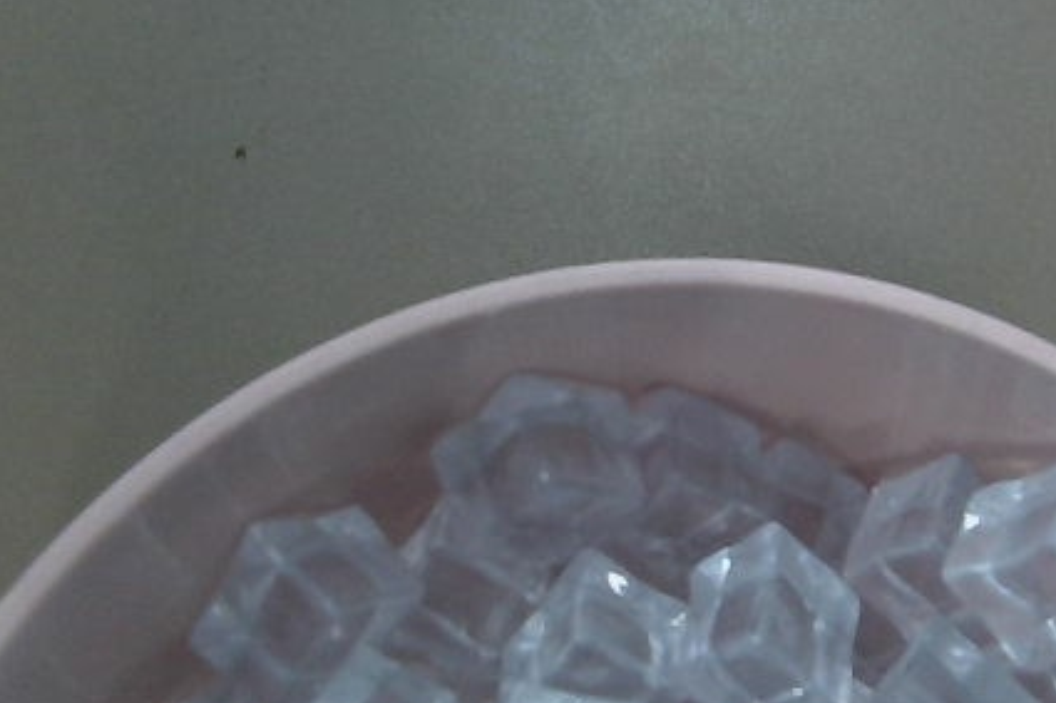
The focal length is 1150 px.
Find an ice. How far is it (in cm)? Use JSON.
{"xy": [771, 612], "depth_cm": 17.7}
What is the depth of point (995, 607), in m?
0.167
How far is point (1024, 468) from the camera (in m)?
0.166
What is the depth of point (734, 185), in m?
0.250
